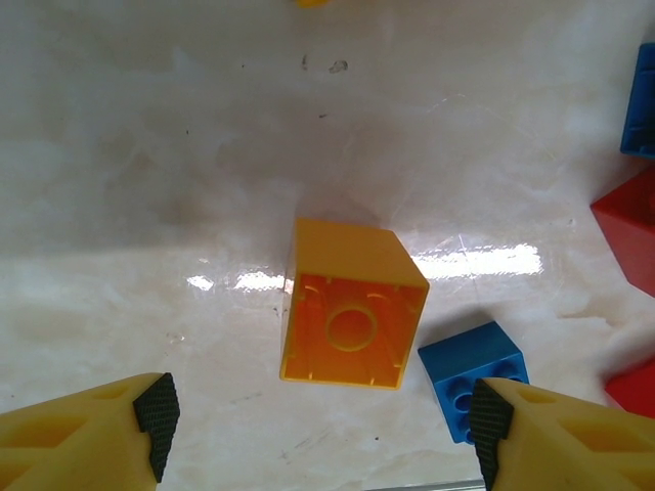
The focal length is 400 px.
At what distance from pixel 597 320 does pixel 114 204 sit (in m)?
0.18

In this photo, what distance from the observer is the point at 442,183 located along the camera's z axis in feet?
0.42

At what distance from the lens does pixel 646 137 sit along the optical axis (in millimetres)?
122

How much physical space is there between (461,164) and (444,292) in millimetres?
45

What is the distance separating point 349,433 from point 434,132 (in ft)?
0.40

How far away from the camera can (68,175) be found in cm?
12.0

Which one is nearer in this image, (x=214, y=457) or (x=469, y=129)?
(x=469, y=129)

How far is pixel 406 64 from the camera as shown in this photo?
0.12 metres

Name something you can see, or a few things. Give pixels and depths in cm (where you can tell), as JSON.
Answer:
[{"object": "small yellow-orange hollow plastic brick", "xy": [351, 303], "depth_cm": 9.6}, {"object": "pale desk", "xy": [154, 153], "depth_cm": 12.0}, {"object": "blue brick", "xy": [475, 373]}]

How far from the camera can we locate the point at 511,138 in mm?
124

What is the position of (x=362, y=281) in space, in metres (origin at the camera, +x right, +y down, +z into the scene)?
(0.010, 0.008, 0.095)

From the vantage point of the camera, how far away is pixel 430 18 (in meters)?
0.11

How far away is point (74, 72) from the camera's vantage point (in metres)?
0.11

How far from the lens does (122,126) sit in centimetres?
11.6

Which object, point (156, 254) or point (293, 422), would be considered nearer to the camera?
point (156, 254)

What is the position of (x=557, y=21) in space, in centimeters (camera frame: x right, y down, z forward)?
(6.7, -6.4, 11.3)

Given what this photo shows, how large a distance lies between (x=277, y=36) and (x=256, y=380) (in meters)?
0.12

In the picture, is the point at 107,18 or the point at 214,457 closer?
the point at 107,18
